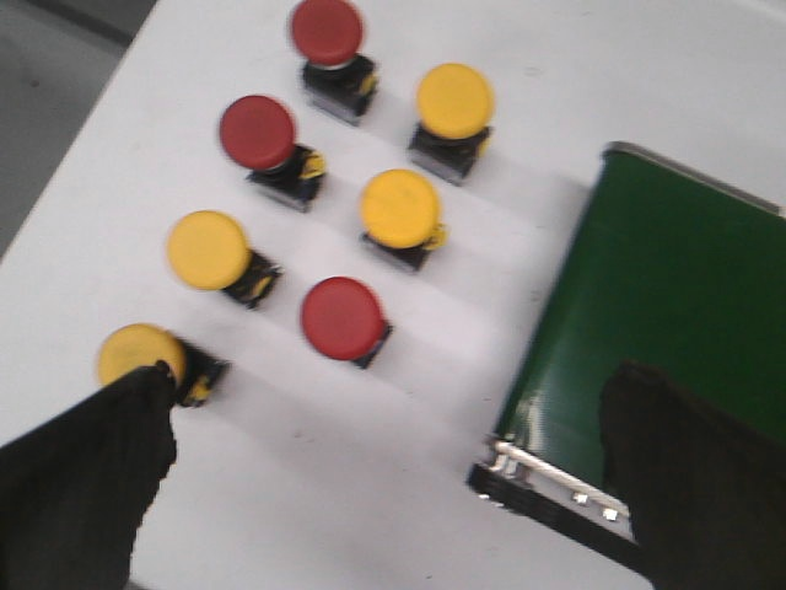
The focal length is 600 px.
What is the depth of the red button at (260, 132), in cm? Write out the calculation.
True size ≈ 3.5 cm
Edge pixels: (220, 132), (294, 132)
Size in the image = 294 - 220 = 74 px
Depth = focal length × true size / size in the image = 600 × 3.5 / 74 = 28.4 cm
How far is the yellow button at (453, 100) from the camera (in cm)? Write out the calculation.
True size ≈ 3.6 cm
Edge pixels: (416, 100), (493, 100)
Size in the image = 493 - 416 = 77 px
Depth = focal length × true size / size in the image = 600 × 3.6 / 77 = 28.1 cm
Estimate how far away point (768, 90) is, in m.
0.37
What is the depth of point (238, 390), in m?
0.34
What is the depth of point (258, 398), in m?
0.34
